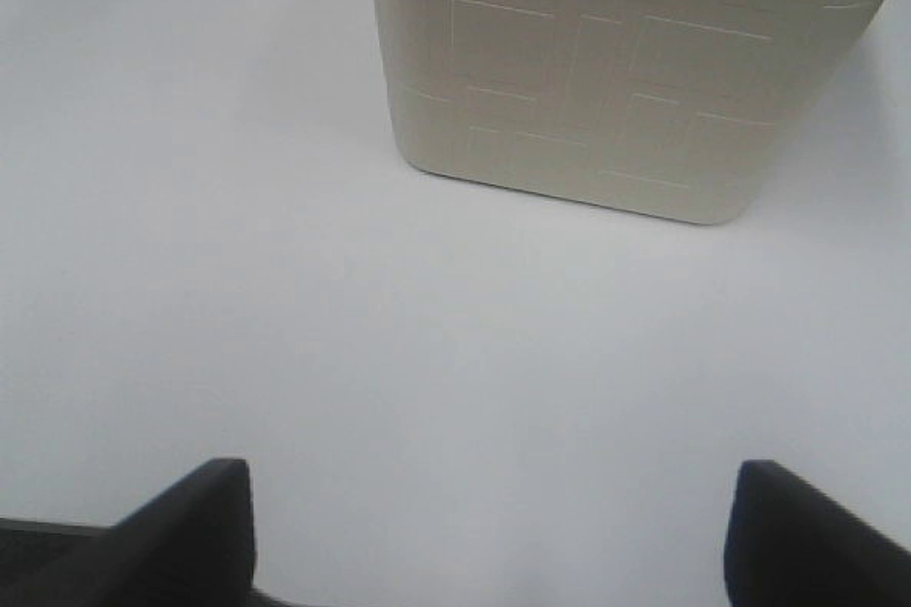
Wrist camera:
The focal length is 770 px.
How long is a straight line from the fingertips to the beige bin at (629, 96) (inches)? 9.3 inches.
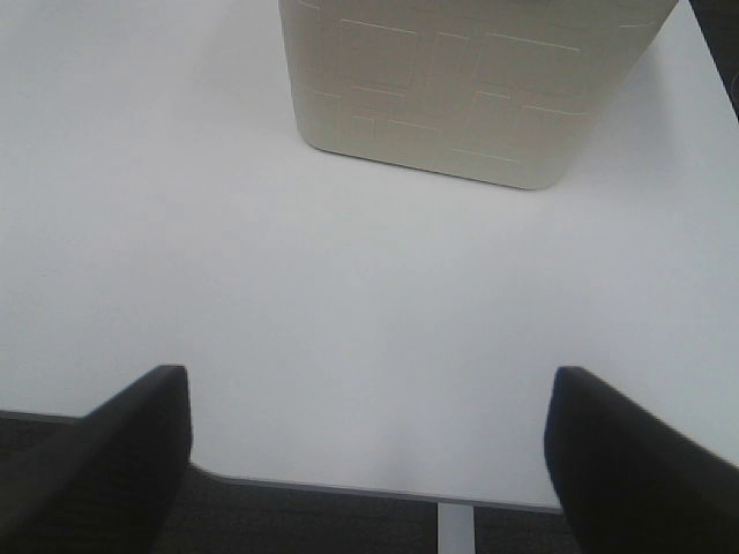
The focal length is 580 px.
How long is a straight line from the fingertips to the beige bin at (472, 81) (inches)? 9.1 inches.
